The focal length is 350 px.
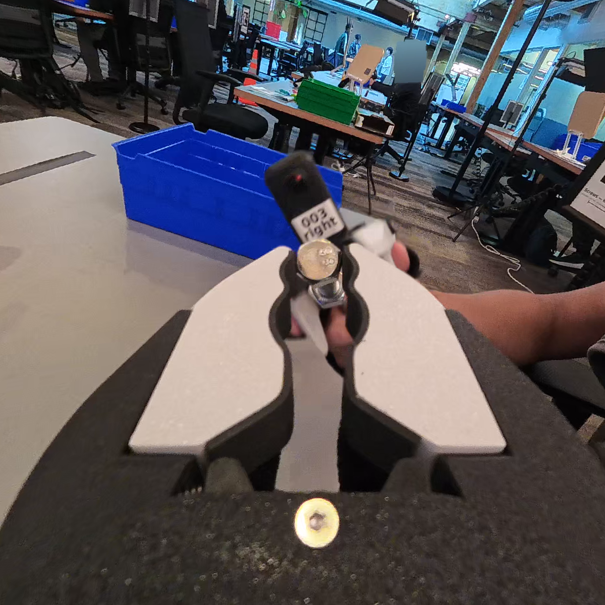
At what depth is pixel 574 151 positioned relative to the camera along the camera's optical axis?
1978 mm

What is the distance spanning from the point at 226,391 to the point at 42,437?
0.844 ft

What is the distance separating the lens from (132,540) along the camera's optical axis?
0.05 metres

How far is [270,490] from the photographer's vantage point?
0.27m

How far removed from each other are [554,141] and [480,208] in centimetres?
73.8

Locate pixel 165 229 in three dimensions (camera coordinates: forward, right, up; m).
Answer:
(0.504, -0.190, 0.105)

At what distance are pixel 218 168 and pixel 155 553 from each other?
0.65 m

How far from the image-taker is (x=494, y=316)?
0.40 meters

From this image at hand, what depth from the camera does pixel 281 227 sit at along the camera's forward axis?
0.46 meters

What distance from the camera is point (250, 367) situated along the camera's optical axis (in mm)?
79

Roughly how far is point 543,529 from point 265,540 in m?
0.04

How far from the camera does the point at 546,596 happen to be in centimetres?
4.4

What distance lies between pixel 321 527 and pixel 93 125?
3477mm

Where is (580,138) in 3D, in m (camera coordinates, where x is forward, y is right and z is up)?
(1.937, 1.650, 0.980)

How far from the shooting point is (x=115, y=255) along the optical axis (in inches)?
17.17

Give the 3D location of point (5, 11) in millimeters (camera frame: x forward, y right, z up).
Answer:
(2151, -1815, 1794)

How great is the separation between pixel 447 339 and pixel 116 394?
0.239 feet

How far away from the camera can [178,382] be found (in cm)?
7.7
